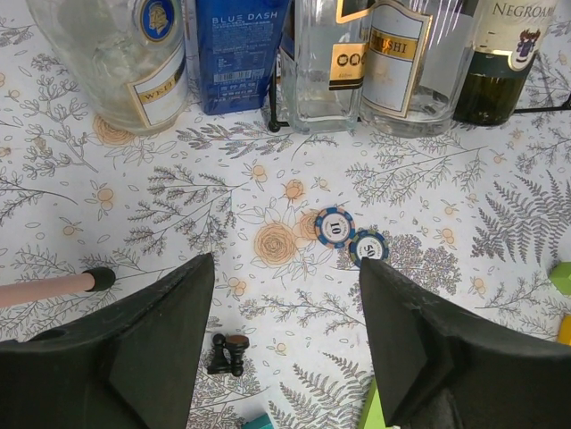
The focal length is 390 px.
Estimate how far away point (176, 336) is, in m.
0.100
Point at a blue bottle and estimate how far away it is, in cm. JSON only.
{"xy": [238, 22], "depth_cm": 24.2}
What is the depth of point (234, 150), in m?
0.368
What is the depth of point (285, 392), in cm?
33.7
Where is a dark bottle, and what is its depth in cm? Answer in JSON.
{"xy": [514, 22], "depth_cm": 31.2}
